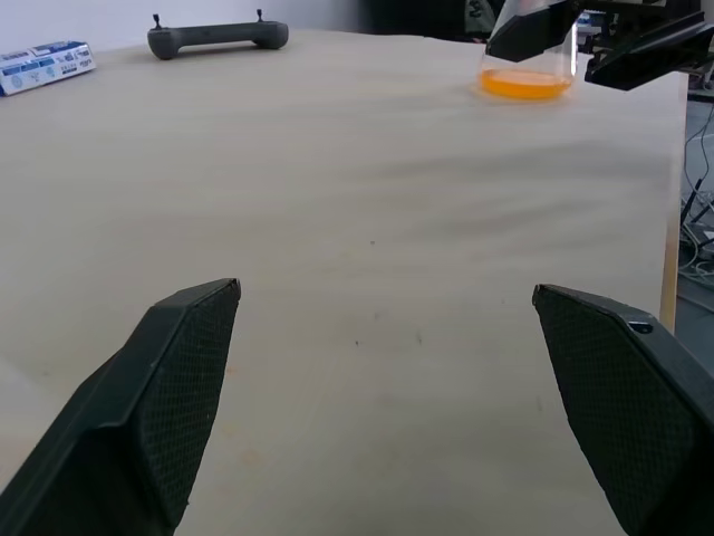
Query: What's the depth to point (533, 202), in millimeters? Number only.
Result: 244
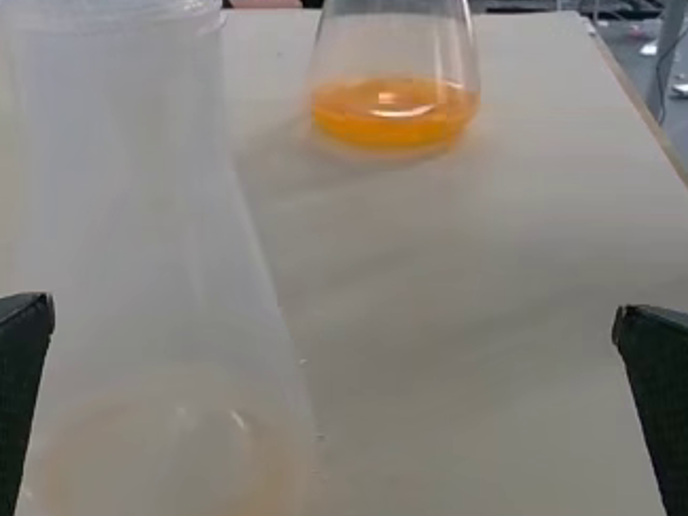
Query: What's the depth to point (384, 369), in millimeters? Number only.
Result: 264
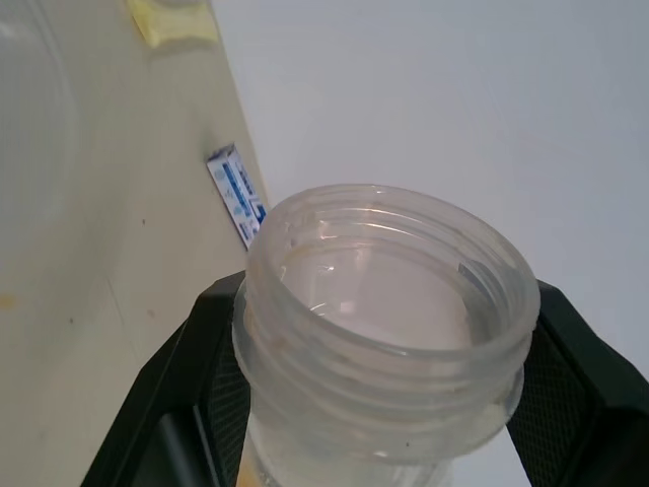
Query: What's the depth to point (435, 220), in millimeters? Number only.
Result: 83
